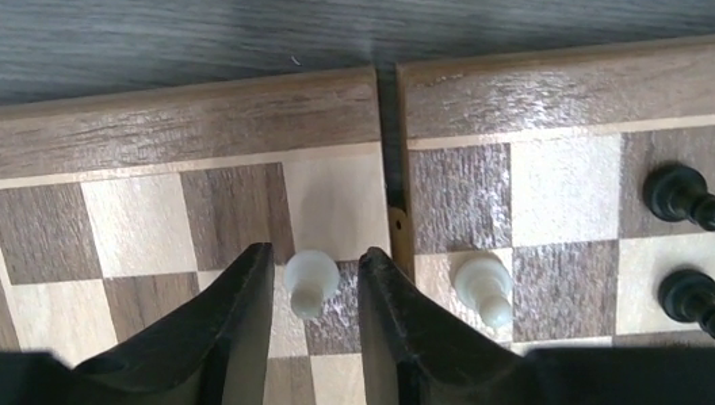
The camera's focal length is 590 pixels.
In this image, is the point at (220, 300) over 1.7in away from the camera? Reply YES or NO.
YES
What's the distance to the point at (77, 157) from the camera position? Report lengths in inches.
Estimated at 6.4in.
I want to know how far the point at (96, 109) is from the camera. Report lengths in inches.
The point at (96, 109) sits about 6.3in away.
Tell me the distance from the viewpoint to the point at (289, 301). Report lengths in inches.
Roughly 6.9in from the viewpoint.
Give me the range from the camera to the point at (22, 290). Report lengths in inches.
Depth: 6.9in.
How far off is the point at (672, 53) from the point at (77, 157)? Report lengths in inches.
Straight line: 6.5in.
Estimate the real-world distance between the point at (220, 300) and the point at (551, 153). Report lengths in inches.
I get 4.1in.
